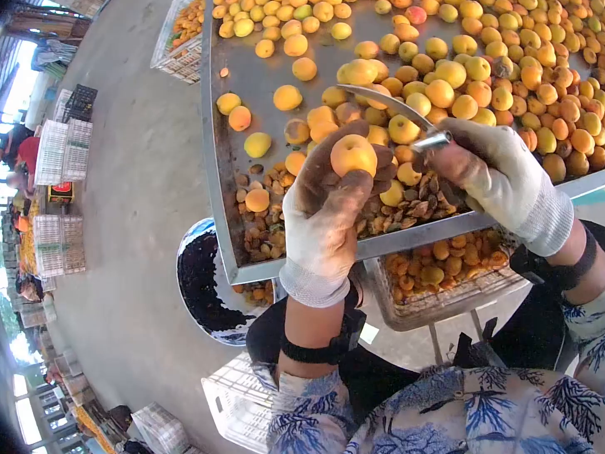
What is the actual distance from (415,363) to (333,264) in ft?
2.507

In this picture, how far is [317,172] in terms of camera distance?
20.7 cm

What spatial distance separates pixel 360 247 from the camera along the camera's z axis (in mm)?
333

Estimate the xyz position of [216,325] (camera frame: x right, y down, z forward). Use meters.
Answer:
(-0.239, 0.263, 0.627)

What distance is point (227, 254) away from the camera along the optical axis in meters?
0.409

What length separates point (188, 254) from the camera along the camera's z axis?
625mm

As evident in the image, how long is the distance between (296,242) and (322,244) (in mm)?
29

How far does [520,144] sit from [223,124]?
0.467 m

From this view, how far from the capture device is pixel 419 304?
549 millimetres

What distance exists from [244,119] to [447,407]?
1.763 feet

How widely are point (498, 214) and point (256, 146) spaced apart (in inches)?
14.41

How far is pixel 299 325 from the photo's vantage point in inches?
9.88

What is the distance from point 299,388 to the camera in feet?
0.833

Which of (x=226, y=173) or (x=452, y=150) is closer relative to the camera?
(x=452, y=150)

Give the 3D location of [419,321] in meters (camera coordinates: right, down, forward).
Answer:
(0.238, 0.203, 0.469)

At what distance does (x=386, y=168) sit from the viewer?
0.225 meters

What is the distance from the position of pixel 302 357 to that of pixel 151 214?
1199 mm

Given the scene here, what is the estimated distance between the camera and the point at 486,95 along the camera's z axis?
0.249 m

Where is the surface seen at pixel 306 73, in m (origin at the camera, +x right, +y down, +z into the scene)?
(-0.001, -0.258, 0.377)
